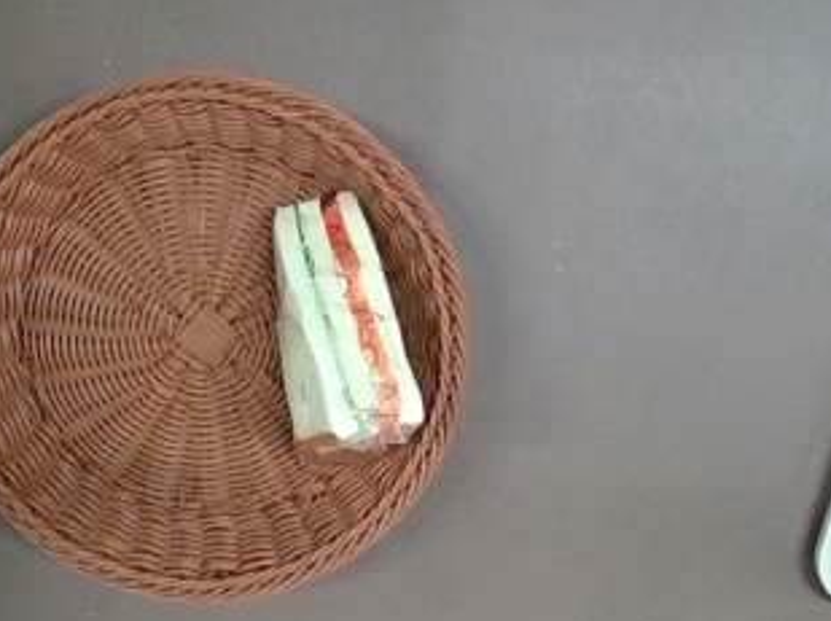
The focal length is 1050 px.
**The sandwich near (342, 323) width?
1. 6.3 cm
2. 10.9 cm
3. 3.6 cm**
1

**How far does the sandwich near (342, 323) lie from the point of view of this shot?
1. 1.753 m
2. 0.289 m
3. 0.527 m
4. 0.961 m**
3

